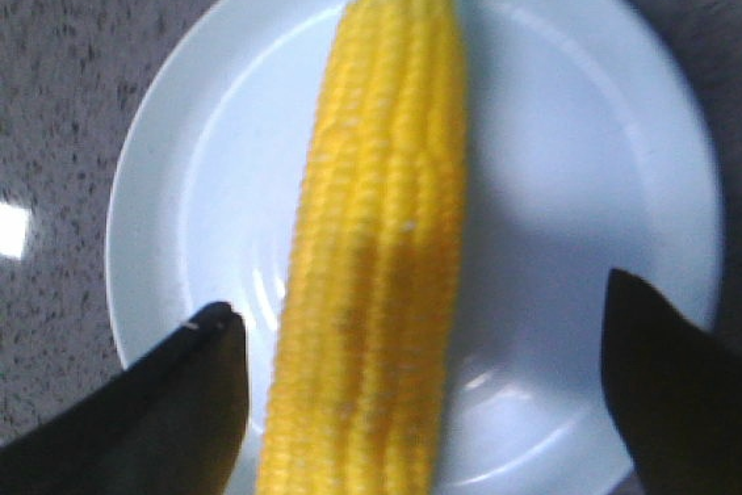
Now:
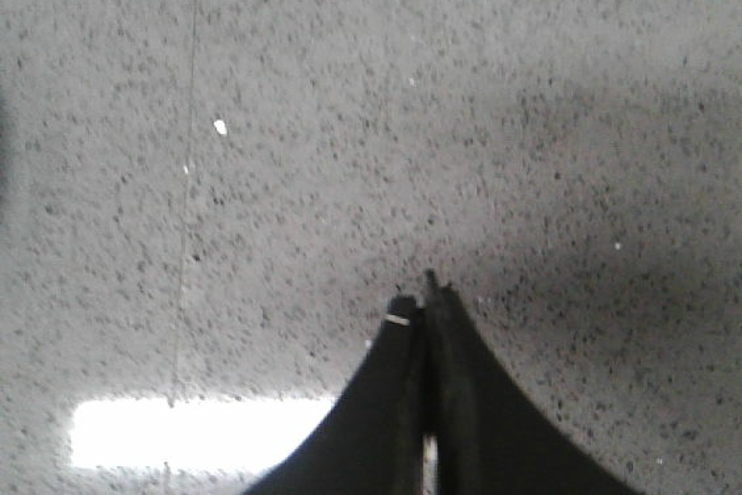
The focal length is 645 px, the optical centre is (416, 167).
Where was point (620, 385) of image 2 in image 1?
out of view
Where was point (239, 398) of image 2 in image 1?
out of view
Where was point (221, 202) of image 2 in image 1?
out of view
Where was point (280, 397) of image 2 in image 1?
out of view
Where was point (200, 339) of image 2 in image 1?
out of view
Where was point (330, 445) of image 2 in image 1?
on the gripper
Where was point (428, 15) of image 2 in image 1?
out of view
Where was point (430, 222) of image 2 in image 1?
out of view
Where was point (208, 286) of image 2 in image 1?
out of view
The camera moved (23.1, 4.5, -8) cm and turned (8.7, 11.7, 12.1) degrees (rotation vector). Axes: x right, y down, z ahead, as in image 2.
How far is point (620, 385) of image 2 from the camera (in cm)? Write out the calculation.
Same point in image 1: out of view, so can't triangulate
Depth by eye ≈ 25.1 cm
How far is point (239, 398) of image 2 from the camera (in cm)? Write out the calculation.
Same point in image 1: out of view, so can't triangulate
Depth by eye ≈ 25.3 cm
